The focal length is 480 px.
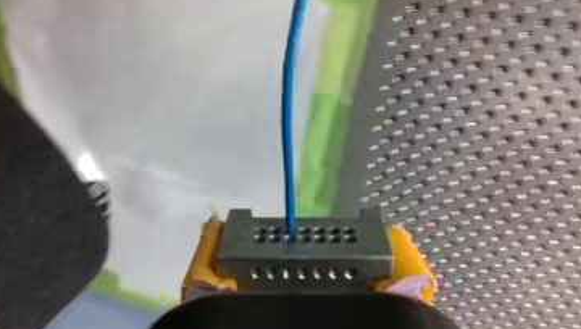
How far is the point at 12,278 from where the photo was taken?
1.790ft

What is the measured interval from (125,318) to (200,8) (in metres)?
0.499

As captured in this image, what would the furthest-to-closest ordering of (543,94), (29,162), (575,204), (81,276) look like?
(81,276) → (29,162) → (575,204) → (543,94)

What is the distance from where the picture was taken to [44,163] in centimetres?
60.6

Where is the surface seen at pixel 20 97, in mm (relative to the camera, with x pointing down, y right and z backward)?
(-83, -334, -610)

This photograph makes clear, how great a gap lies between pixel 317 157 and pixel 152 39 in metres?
0.210

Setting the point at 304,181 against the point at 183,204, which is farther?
the point at 183,204

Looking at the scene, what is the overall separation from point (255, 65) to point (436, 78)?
0.565 ft

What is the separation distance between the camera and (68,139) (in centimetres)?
62.9

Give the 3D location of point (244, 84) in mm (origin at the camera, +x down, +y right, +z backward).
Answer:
(-81, -47, -494)

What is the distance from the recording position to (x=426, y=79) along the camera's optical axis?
427 mm

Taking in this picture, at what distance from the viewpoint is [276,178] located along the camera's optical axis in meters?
0.527

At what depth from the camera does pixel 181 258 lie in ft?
2.098

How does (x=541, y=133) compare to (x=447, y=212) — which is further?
(x=447, y=212)

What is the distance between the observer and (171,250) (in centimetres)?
64.1

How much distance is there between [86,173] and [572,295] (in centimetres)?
58.6

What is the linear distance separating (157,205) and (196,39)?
23.6 centimetres

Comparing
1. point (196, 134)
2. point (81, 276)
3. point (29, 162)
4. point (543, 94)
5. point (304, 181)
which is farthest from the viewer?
point (81, 276)

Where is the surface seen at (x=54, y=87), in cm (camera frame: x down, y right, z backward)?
(-9.1, -28.2, -58.9)

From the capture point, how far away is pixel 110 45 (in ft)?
1.744

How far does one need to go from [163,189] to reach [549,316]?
0.456 meters

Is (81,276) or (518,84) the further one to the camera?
(81,276)

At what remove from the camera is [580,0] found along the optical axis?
36.2 centimetres
